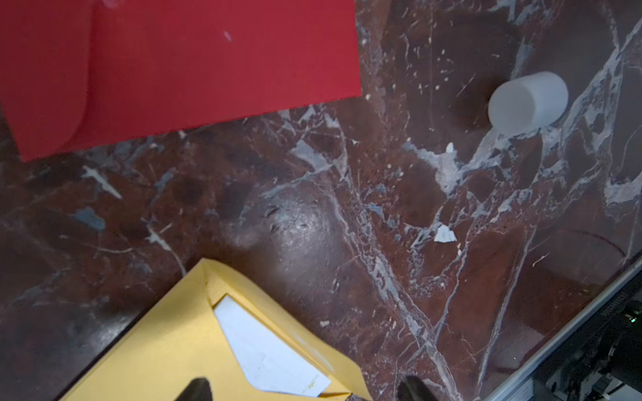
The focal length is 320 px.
How far is pixel (550, 331) from where the picture was taken? 25.8 centimeters
How far is pixel (171, 346) away from pixel (531, 225)? 21.5 centimeters
So how far away from us is pixel (531, 225) in this picture? 20.8 centimeters
Which is further off, pixel (638, 153) or pixel (540, 96)? pixel (638, 153)
